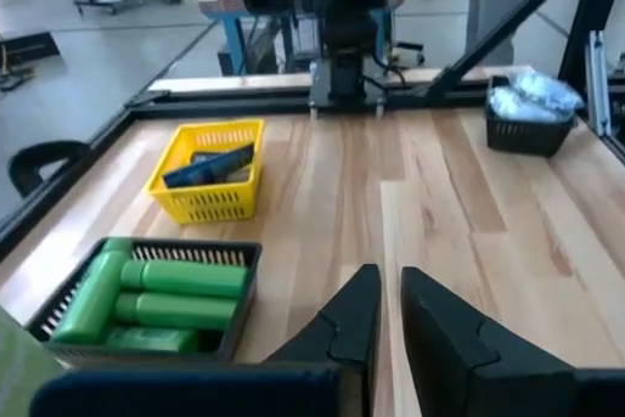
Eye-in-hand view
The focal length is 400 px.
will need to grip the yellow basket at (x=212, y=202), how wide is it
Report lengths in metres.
0.122

